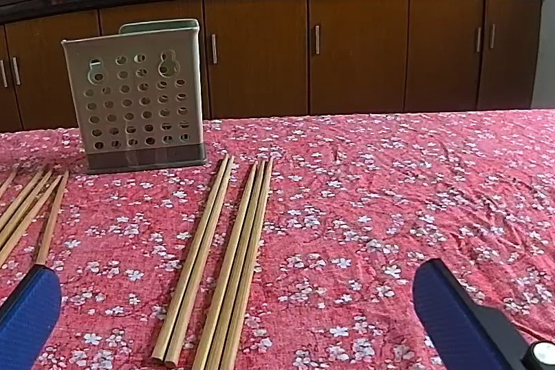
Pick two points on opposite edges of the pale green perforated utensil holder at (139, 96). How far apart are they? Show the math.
Physical span ≈ 13.0 cm
Edges: (74, 103), (202, 91)
Apparent span = √((202 − 74)² + (103 − 91)²) = 129 px
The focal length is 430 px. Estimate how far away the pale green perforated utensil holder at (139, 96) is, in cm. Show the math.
Distance from the camera = focal length × physical span ÷ apparent span = 430 × 13.0 ÷ 129 = 43.3 cm
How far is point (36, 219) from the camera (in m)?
0.353
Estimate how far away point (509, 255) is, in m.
0.270
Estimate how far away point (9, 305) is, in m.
0.084
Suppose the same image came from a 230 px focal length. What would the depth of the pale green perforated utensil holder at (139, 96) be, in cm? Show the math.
Distance from the camera = focal length × physical span ÷ apparent span = 230 × 13.0 ÷ 129 = 23.2 cm
